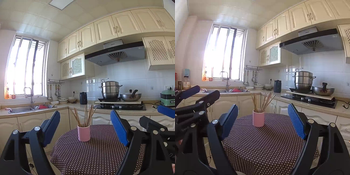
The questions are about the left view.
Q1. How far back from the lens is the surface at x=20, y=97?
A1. around 118.1 cm

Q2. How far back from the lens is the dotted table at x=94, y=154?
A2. around 32.2 cm

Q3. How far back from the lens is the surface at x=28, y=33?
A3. around 121.6 cm

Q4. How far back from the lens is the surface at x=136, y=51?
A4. around 90.6 cm

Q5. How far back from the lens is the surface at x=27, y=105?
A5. around 121.0 cm

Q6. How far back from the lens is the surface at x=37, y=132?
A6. around 6.6 cm

